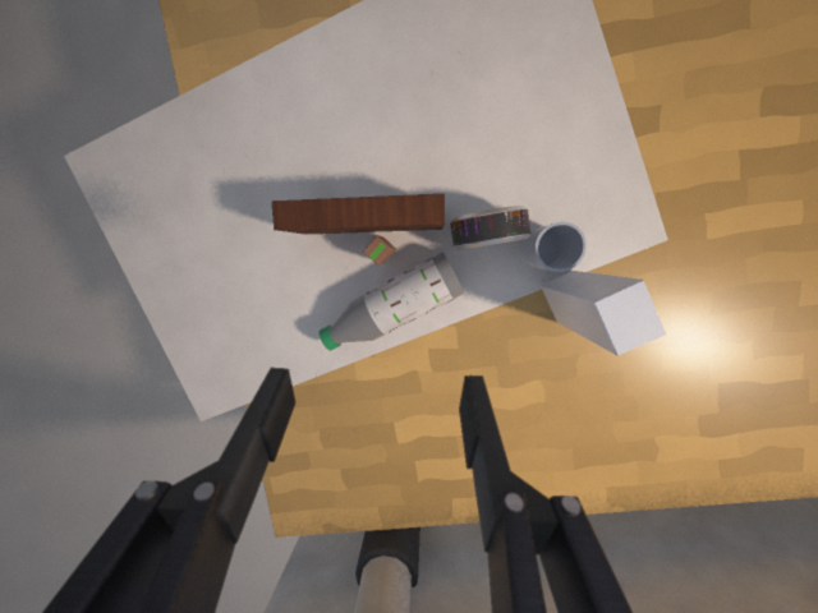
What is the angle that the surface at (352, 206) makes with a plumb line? 90°.
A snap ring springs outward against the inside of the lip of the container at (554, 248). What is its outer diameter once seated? 4.6 centimetres.
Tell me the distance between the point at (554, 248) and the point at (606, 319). 15.2 centimetres.
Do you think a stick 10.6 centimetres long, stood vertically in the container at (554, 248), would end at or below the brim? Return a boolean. False
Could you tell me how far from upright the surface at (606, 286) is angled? 0°.
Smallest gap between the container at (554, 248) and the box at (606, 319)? 1.7 centimetres.
